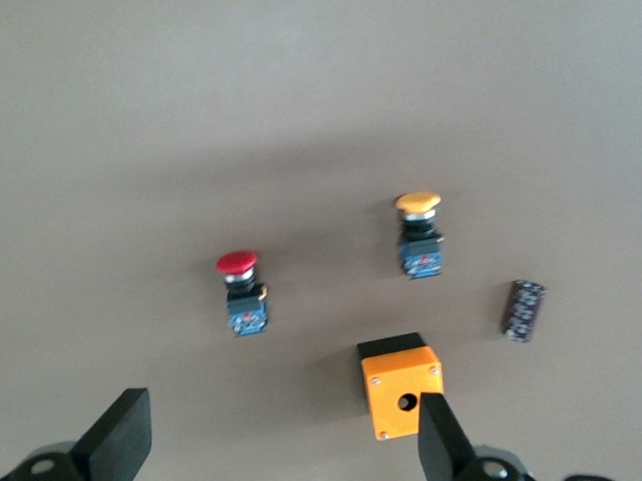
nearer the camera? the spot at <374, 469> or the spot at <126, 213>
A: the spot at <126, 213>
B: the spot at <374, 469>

A

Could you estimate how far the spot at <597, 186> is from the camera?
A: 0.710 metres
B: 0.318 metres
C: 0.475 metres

C

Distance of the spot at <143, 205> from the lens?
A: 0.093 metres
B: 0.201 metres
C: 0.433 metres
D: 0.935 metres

C

